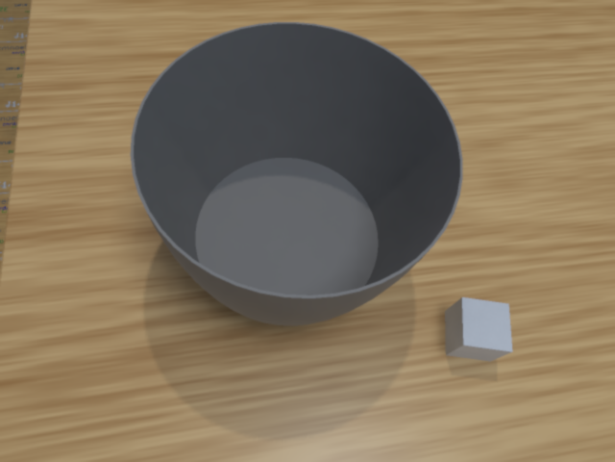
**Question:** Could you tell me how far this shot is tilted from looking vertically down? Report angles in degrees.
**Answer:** approximately 26 degrees

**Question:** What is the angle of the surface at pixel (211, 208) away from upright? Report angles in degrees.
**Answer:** approximately 90 degrees

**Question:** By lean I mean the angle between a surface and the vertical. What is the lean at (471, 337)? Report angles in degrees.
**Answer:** approximately 90 degrees

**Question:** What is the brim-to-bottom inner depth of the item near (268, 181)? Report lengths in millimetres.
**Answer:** approximately 111 millimetres

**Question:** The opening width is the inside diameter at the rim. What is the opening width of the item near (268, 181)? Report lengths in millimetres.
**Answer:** approximately 165 millimetres

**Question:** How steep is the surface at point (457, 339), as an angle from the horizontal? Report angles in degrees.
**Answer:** approximately 90 degrees

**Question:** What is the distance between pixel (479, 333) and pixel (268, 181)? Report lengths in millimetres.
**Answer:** approximately 181 millimetres

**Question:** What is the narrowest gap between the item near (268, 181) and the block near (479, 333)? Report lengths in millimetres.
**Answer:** approximately 47 millimetres

